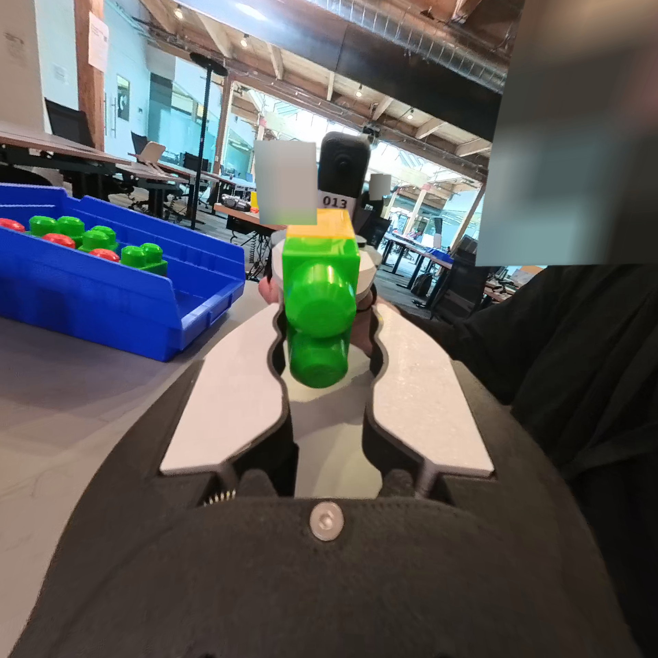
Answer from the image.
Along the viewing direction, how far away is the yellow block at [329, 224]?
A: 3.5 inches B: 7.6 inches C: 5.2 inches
C
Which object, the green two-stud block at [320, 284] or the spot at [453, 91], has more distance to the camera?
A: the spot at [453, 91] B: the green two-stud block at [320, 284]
A
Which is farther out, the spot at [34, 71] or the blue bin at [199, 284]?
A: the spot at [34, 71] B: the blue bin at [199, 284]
A
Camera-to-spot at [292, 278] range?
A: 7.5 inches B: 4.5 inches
B
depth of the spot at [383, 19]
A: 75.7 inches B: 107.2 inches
B
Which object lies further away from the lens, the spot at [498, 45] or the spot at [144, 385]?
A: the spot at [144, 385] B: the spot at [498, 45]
B
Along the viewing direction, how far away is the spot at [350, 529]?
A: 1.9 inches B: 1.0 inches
A
